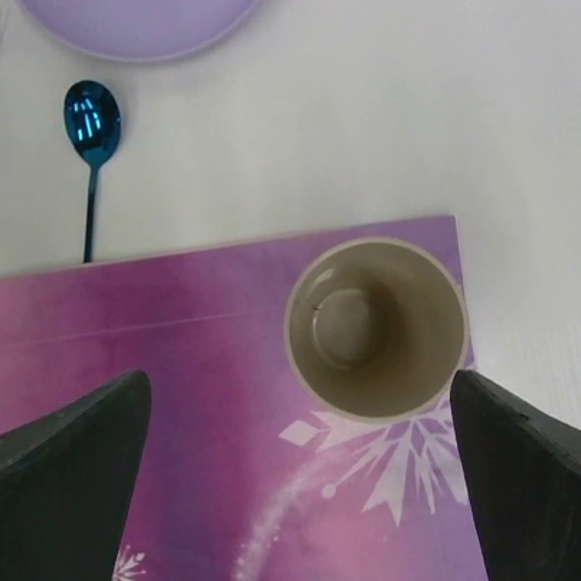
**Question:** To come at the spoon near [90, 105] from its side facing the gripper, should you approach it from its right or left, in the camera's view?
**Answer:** Right

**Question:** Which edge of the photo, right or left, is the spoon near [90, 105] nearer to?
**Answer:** Left

